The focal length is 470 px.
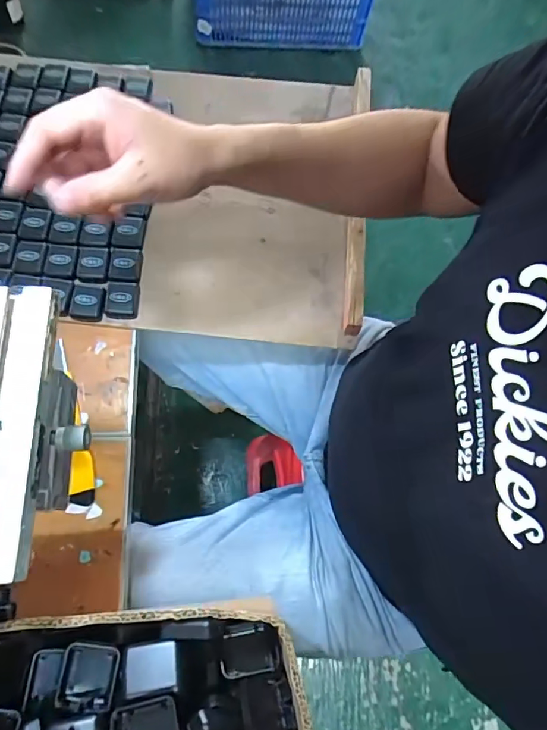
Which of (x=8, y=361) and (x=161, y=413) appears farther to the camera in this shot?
(x=161, y=413)

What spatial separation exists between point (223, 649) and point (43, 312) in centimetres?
29.3

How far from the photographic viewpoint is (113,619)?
0.34 meters

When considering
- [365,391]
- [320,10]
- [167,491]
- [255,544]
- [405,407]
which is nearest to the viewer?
[405,407]

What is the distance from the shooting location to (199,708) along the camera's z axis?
33.0cm

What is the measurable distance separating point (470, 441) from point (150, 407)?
93.8cm

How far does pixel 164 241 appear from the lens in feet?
1.83

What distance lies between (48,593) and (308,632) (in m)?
0.27

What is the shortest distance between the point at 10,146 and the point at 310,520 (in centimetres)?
60.2

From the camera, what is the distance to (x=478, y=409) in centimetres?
27.4

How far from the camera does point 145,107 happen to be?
330 mm

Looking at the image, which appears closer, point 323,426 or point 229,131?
point 229,131

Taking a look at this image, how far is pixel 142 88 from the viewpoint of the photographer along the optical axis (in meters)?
0.65

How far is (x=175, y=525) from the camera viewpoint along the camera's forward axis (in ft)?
1.88

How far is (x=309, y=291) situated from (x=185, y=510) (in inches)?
30.60

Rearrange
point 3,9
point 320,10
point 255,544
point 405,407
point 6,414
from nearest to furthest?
point 6,414
point 405,407
point 255,544
point 3,9
point 320,10

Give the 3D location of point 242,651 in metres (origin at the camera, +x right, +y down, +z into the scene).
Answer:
(-0.025, 0.229, 0.371)

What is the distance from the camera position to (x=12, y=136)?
0.60m

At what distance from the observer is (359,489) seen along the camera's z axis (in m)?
0.43

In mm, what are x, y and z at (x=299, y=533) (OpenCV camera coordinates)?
(30, 197, 549)

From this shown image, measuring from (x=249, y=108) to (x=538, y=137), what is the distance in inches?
19.70

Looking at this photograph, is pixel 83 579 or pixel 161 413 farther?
pixel 161 413

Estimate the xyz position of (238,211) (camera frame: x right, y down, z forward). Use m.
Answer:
(-0.046, -0.195, 0.600)
